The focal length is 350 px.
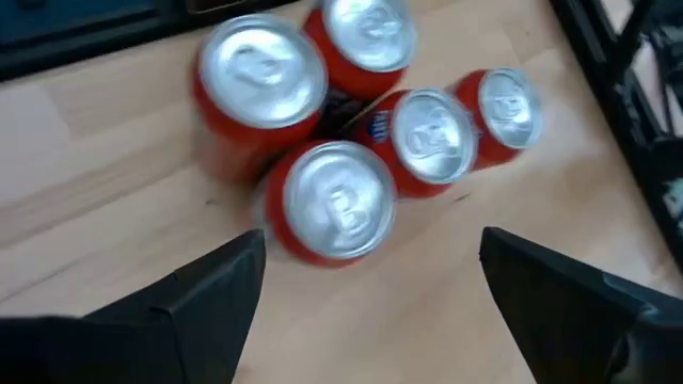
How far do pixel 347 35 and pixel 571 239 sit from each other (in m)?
0.370

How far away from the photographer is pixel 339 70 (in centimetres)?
18.0

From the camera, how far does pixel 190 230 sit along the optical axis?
9.64 inches

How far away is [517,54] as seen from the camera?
0.414 m

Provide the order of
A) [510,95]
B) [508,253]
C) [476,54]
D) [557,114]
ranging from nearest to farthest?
[508,253] < [510,95] < [476,54] < [557,114]

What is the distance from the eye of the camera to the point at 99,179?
0.228 meters

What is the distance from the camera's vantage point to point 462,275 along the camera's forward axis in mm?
330

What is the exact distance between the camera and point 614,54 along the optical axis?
43.1 cm

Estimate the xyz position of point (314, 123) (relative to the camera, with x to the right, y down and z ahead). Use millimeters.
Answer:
(-12, -33, 168)

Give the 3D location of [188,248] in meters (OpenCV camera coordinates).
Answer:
(-0.105, 0.039, 0.242)

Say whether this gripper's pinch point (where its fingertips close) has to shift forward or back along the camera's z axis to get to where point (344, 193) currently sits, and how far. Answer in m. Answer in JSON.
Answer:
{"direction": "forward", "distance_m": 0.052}

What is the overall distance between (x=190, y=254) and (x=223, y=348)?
181mm

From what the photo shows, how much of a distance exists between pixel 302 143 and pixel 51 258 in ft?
0.574

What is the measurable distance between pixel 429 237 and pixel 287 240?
7.87 inches

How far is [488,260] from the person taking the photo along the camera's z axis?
0.107 metres

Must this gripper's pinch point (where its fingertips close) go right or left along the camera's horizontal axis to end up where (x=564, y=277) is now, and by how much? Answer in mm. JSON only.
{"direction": "right", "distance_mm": 38}

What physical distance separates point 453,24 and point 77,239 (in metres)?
0.395

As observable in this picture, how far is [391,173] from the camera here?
0.184 meters

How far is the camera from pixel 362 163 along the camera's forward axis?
0.167 meters

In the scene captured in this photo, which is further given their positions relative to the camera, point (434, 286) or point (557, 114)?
point (557, 114)

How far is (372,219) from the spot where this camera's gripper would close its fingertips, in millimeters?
56

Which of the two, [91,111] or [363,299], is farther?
[363,299]

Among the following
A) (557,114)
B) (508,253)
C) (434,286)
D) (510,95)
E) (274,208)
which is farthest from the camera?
(557,114)

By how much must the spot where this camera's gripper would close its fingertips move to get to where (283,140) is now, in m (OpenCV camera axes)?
(-0.036, -0.043, 0.053)

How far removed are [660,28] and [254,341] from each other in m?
0.719

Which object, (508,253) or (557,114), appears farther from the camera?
(557,114)

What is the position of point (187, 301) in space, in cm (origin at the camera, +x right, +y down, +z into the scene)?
(-2.9, 2.0, 6.5)
